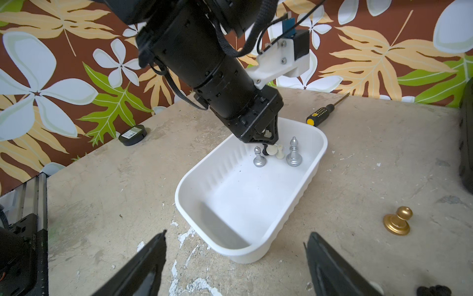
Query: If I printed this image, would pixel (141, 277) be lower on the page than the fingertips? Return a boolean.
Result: True.
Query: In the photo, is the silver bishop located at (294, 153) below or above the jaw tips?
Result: Above.
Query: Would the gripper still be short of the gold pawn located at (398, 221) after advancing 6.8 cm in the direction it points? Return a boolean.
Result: True
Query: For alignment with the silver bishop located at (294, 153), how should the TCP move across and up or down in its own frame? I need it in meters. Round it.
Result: 0.11 m right; 0.06 m down.
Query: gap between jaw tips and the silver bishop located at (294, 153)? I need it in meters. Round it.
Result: About 0.24 m.
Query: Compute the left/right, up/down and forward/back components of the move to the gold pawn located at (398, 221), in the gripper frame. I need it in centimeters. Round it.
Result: 20 cm right; 8 cm down; 9 cm forward.
